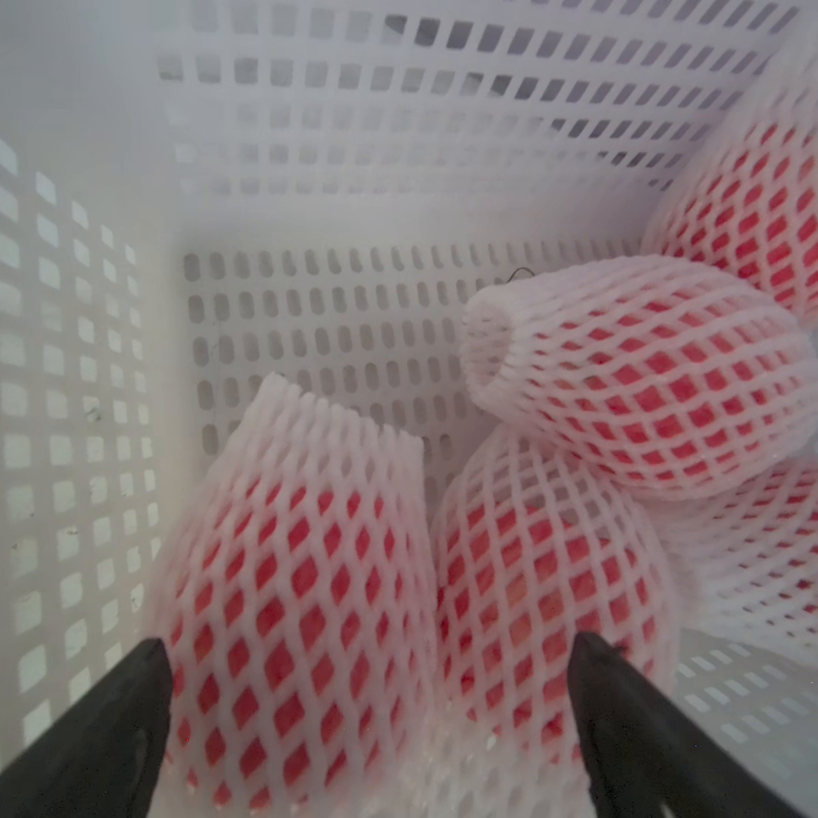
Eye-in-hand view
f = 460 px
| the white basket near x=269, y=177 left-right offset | Left 0.038 meters |
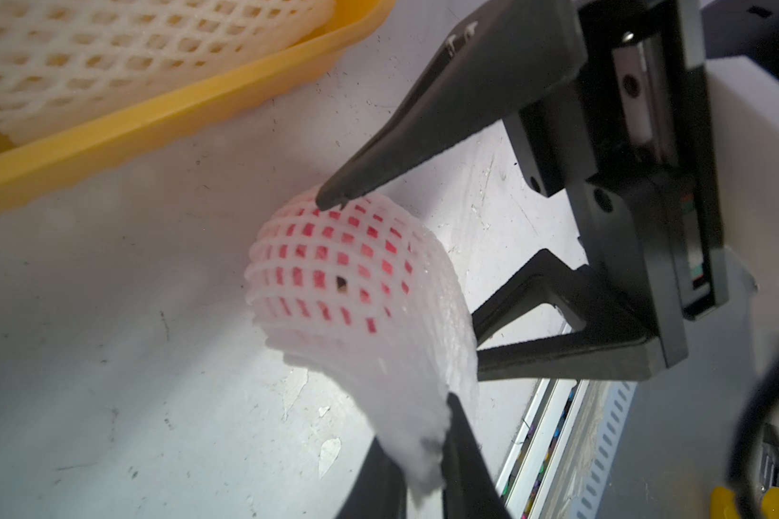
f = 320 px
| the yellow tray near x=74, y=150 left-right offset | Left 0.097 meters |
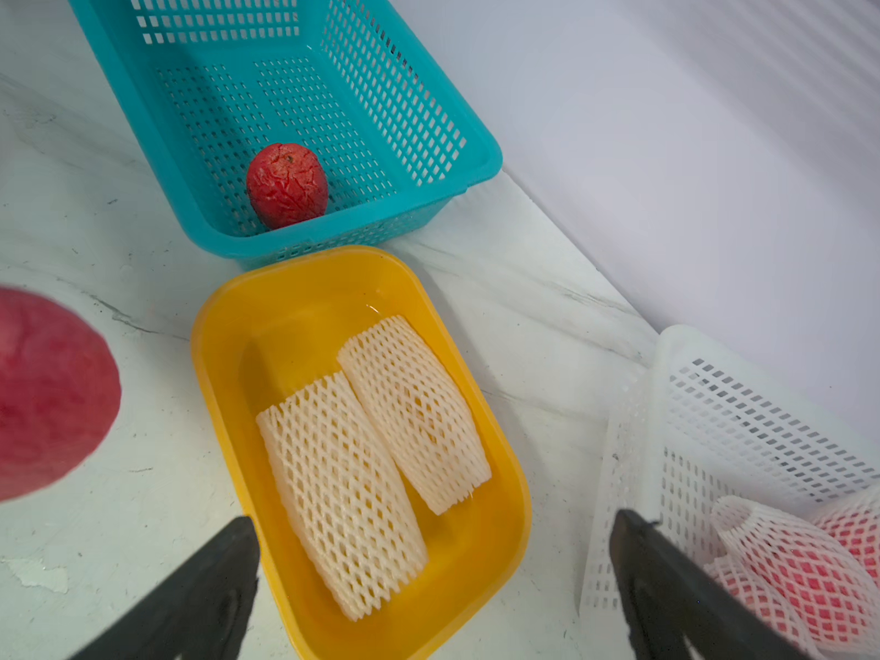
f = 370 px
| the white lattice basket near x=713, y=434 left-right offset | Right 0.269 meters |
